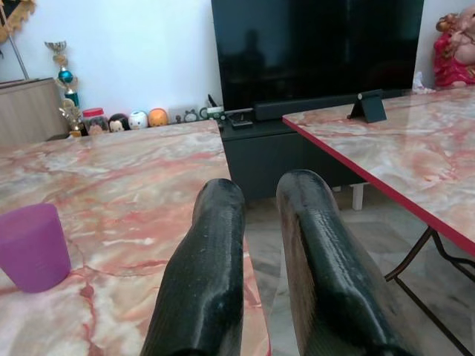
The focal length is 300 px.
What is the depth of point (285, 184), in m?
0.099
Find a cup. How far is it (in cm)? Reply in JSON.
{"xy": [32, 247], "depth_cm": 28.9}
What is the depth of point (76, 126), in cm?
145.1
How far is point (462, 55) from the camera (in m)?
1.474
